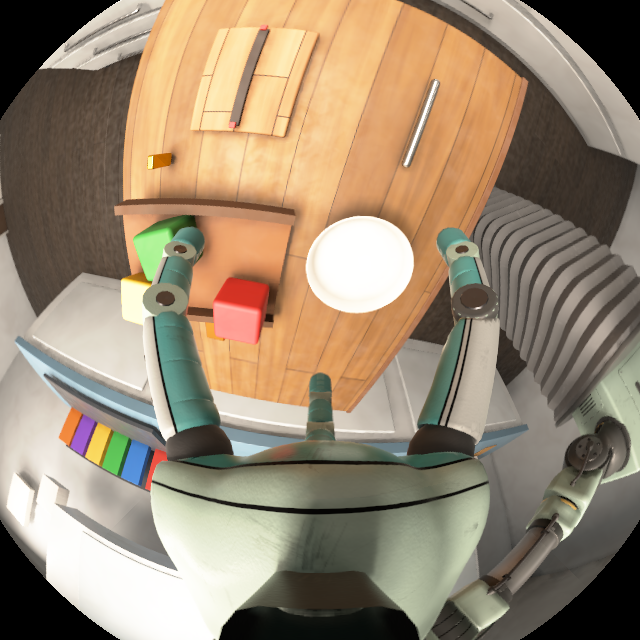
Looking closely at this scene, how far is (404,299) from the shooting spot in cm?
46.5

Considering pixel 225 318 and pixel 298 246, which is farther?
pixel 298 246

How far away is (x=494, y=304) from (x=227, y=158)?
393 millimetres

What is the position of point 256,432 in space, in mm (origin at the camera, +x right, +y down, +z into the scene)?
(-275, 487, 876)

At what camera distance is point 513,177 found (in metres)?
0.824

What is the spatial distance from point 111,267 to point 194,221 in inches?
66.57

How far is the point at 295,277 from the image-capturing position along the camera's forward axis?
0.431 meters

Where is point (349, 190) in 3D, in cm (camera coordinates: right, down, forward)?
(4.7, -20.8, 32.4)

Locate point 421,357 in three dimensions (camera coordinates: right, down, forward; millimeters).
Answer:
(735, 272, 1522)

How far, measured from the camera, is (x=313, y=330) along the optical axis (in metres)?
0.522

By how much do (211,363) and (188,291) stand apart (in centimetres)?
60.8

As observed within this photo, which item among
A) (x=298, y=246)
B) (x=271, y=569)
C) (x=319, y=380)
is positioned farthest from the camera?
(x=298, y=246)

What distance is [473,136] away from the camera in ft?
0.769

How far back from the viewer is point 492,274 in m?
0.530

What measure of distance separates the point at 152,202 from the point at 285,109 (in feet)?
0.796

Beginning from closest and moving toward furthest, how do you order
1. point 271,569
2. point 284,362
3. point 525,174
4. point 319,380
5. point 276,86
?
point 271,569 → point 319,380 → point 276,86 → point 284,362 → point 525,174

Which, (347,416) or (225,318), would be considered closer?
(225,318)

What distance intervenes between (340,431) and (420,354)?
0.897m

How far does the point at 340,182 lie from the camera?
315 mm

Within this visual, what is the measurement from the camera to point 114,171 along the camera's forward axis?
76.4 centimetres

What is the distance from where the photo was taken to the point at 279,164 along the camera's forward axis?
29.4cm

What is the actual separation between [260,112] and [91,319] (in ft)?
5.155

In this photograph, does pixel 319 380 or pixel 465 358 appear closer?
pixel 465 358
